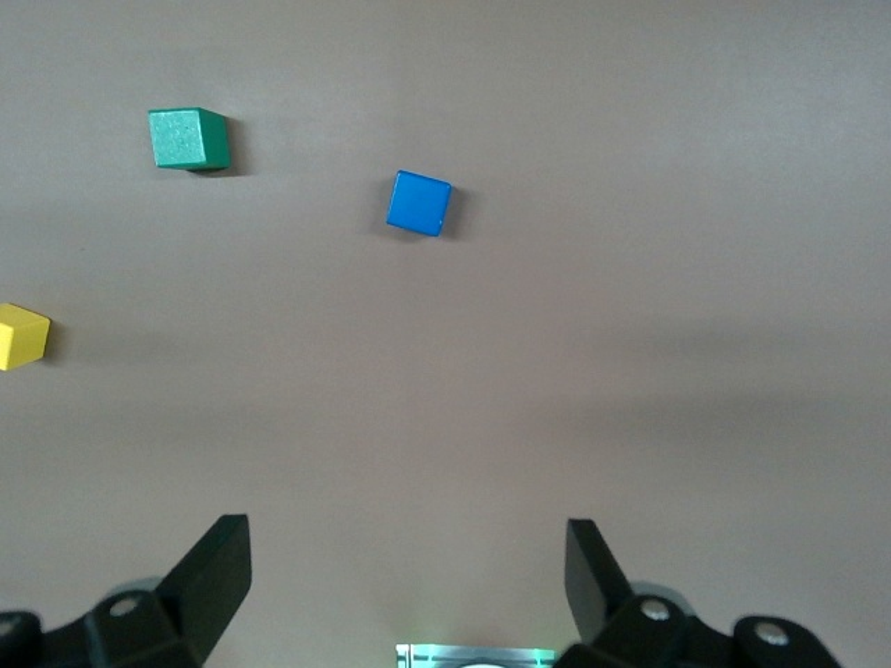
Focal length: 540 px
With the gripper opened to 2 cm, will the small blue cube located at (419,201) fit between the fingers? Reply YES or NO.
NO
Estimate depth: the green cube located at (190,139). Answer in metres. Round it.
Close to 0.49 m.
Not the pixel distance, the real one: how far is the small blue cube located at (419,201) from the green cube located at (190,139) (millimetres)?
Roughly 217 mm in a straight line.
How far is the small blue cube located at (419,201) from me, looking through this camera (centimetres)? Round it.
Roughly 49 cm from the viewpoint.
